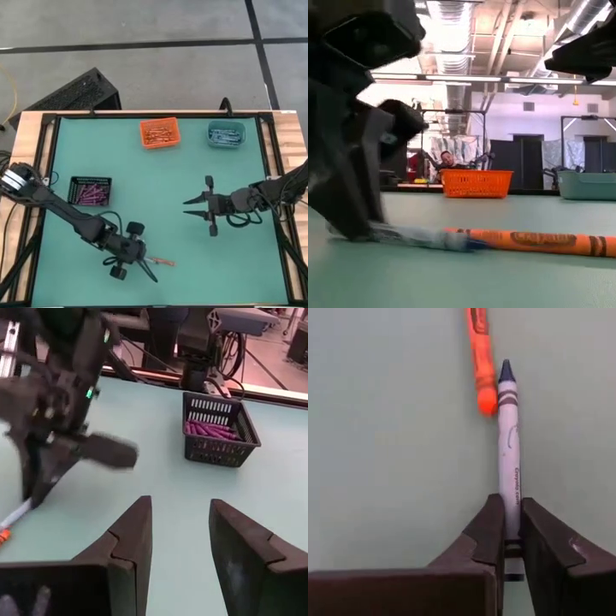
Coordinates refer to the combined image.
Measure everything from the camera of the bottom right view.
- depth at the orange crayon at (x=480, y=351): 12 cm.
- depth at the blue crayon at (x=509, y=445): 11 cm.
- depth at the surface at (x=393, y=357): 15 cm.
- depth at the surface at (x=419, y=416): 14 cm.
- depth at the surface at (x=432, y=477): 13 cm.
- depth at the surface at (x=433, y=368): 14 cm.
